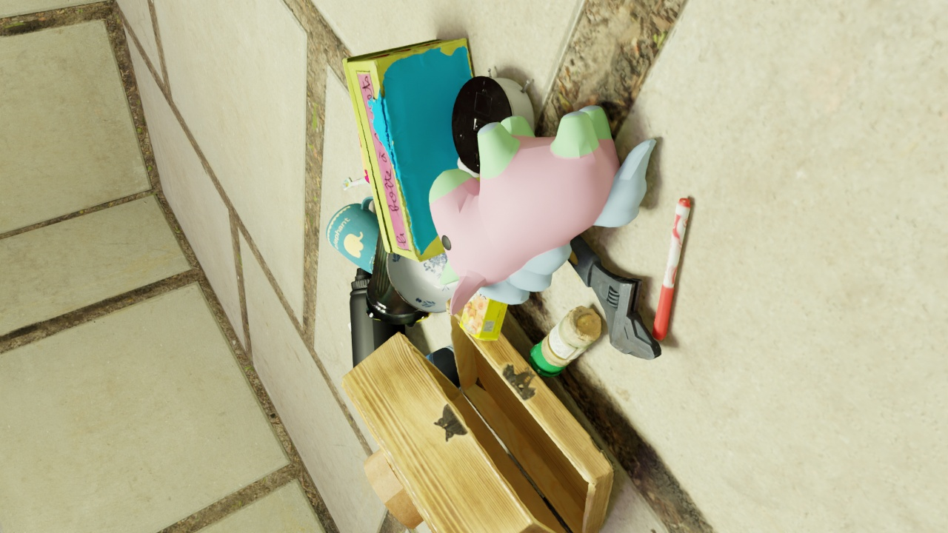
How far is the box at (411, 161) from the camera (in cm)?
74.4
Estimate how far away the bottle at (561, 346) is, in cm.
72.3
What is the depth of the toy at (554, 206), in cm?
60.3
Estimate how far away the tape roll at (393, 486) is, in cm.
76.9
